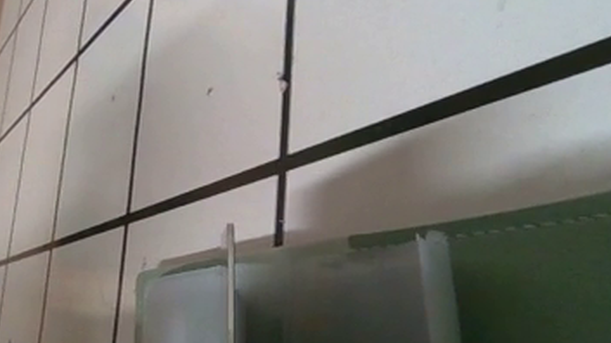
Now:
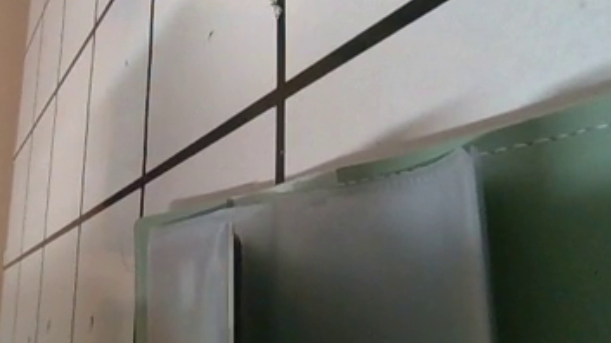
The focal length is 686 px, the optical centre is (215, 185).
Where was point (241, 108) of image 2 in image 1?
[239, 170]
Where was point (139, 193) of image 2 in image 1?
[122, 230]
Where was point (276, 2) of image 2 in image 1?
[282, 76]
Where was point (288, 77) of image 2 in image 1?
[291, 150]
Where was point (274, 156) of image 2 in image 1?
[273, 221]
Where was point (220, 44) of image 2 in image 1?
[220, 102]
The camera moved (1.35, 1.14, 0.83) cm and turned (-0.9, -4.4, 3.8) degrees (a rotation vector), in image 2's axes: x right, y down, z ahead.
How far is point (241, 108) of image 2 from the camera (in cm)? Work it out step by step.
Match in image 1: (239, 170)
Lens distortion: small
Corrected for the turn = (239, 170) rotated by (0.9, 4.4, -3.8) degrees = (291, 156)
Parallax in x = 291 - 241 = 50 px
Pixels from centre = 291 - 215 = 76 px
Depth = (focal length * move right - pixels from centre * move ahead) / parallax = (686 * 1.35 - 76 * 0.83) / 50 = (926.1 - 63.08) / 50 = 863.02 / 50 = 17.3 cm
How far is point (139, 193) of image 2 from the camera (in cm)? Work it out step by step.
Match in image 1: (122, 230)
Lens distortion: small
Corrected for the turn = (122, 230) rotated by (0.9, 4.4, -3.8) degrees = (178, 223)
Parallax in x = 178 - 139 = 39 px
Pixels from centre = 178 - 215 = -37 px
Depth = (focal length * move right - pixels from centre * move ahead) / parallax = (686 * 1.35 - (-37) * 0.83) / 39 = (926.1 - (-30.71)) / 39 = 956.81 / 39 = 24.5 cm
